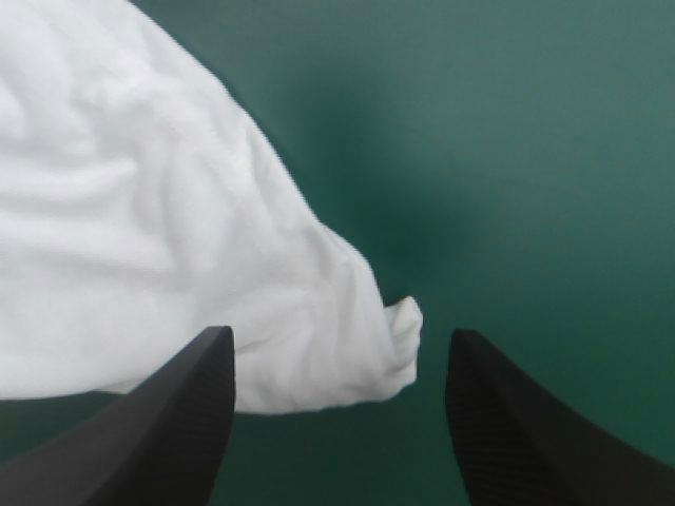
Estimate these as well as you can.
Input: 0.3m: is the spot at pixel [432, 233] farther than that from the camera?
A. No
B. Yes
Output: A. No
Input: 0.22m: is the spot at pixel [210, 287] farther than that from the camera?
A. No
B. Yes
Output: A. No
Input: 0.05m: is the spot at pixel [483, 348] farther than that from the camera?
A. No
B. Yes
Output: B. Yes
